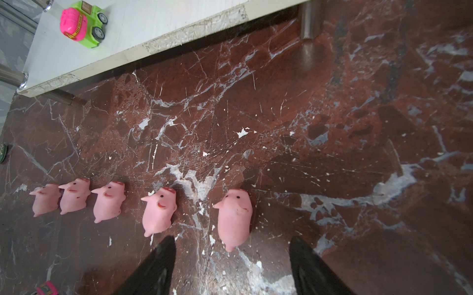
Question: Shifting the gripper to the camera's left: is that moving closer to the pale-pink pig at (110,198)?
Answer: Yes.

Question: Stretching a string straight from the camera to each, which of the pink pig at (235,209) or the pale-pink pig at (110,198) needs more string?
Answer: The pale-pink pig.

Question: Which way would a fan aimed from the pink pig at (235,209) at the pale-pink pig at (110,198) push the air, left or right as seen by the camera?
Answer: Left.

